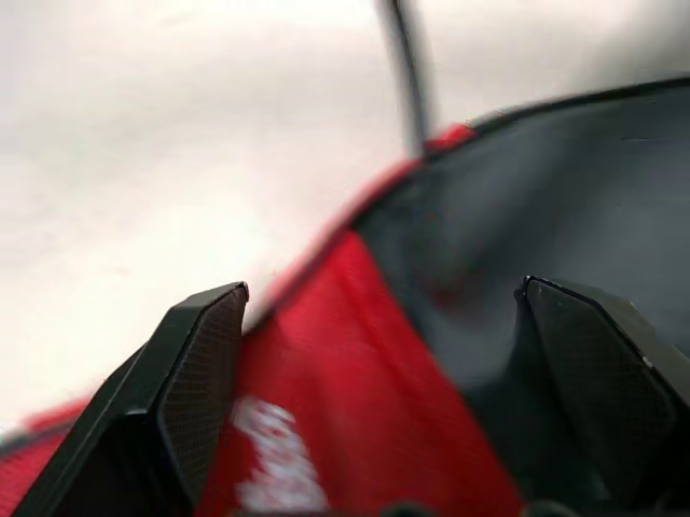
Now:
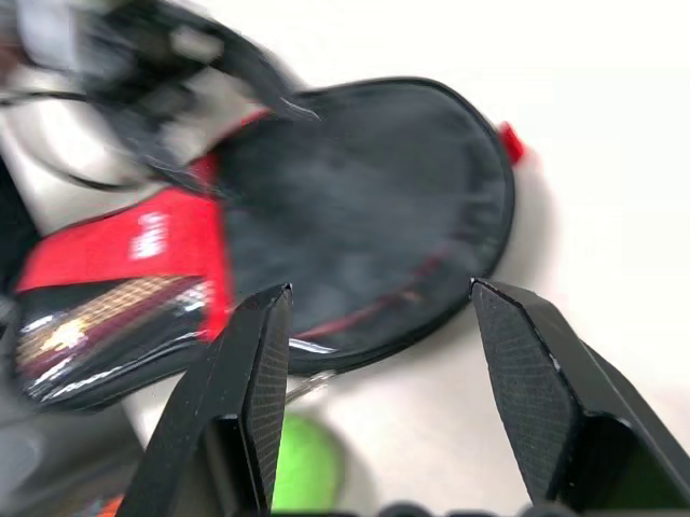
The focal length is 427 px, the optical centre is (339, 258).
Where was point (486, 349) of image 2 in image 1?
on the gripper
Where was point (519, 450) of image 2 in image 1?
on the gripper
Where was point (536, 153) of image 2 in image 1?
out of view
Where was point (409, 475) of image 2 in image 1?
out of view
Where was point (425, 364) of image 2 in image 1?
out of view
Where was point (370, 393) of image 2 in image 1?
out of view
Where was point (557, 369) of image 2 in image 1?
on the gripper
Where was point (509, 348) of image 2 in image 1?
on the gripper
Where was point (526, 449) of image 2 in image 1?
on the gripper
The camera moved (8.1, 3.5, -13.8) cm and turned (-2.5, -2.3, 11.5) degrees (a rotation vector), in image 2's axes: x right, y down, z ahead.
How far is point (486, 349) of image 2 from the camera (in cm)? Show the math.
In image 1: it moves with the camera, so can't triangulate
Estimated depth ~ 9.8 cm
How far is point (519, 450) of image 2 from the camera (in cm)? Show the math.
In image 1: it moves with the camera, so can't triangulate
Estimated depth ~ 7.8 cm
